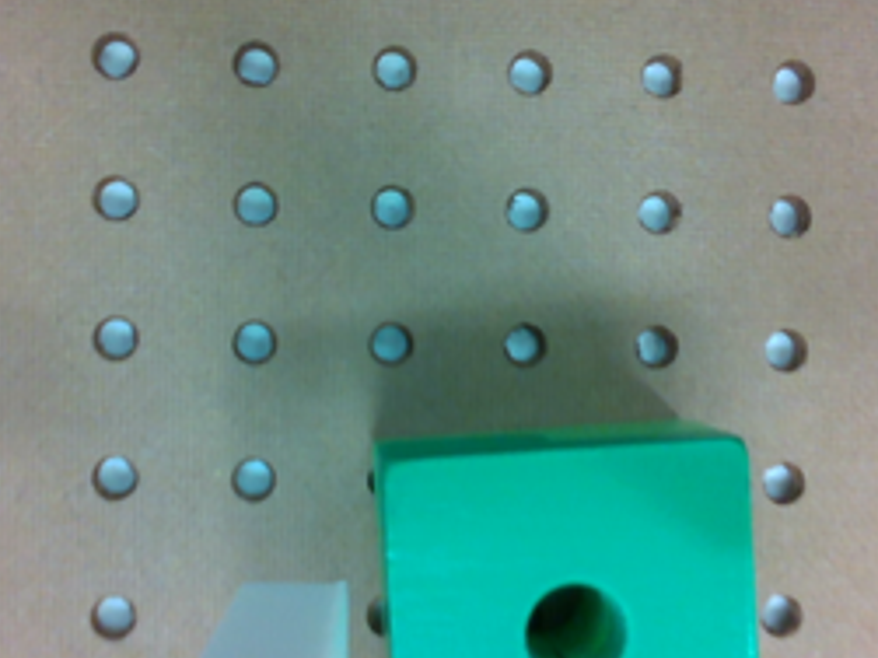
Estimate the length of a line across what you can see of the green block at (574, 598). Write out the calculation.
Physical size ≈ 5.5 cm
Edges: (391, 610), (754, 587)
Apparent size = √((754 - 391)² + (610 - 587)²) = 364 px
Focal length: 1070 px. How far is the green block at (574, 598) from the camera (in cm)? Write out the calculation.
Depth = focal length · physical size / apparent size = 1070 · 5.5 / 364 = 16.2 cm
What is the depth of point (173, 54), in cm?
18.7
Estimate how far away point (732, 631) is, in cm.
16.3
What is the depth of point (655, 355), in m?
0.196
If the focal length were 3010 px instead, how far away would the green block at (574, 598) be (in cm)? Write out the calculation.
Depth = focal length · physical size / apparent size = 3010 · 5.5 / 364 = 45.5 cm
